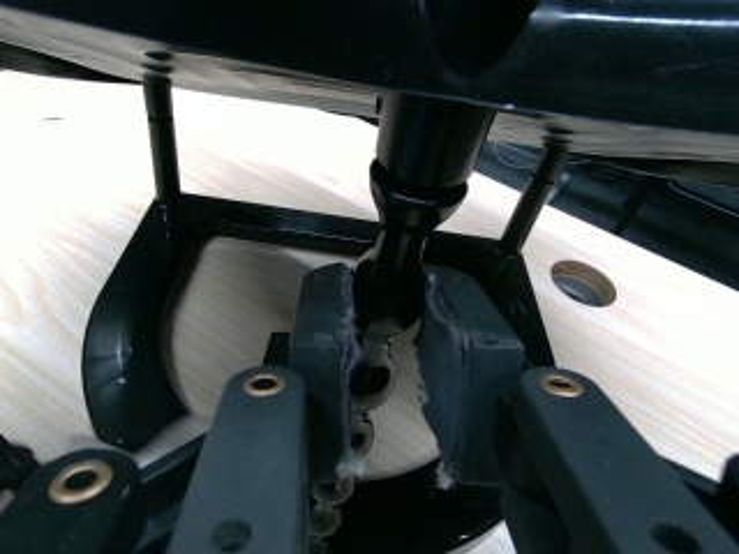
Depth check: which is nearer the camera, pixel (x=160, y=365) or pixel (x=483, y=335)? Pixel (x=483, y=335) is in front.
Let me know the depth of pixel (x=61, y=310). About 0.278 metres from the camera.
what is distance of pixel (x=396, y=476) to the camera Somewhere near 0.242 metres.
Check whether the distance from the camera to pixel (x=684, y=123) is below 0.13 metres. Yep
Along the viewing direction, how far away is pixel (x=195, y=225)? That's 0.336 metres.
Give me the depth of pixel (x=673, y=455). Pixel (x=673, y=455) sits about 0.289 metres away.
